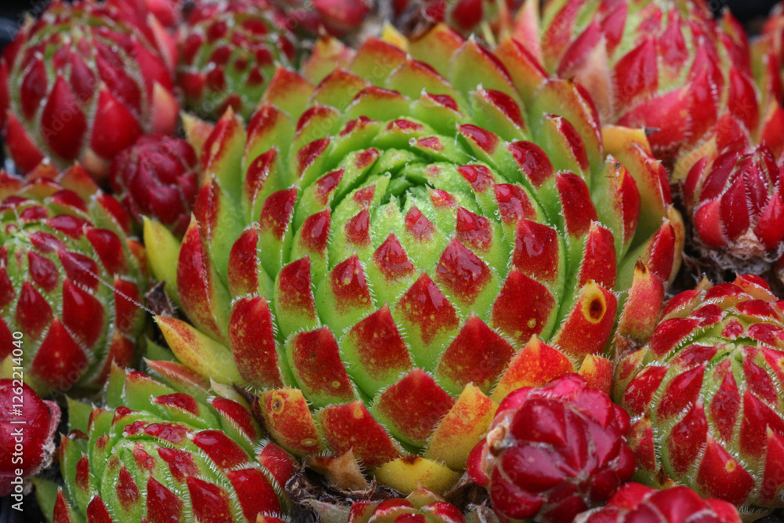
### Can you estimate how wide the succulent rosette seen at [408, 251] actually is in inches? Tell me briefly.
My estimate is 1.9 inches.

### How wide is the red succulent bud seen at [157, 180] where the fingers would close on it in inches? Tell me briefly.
0.4 inches wide.

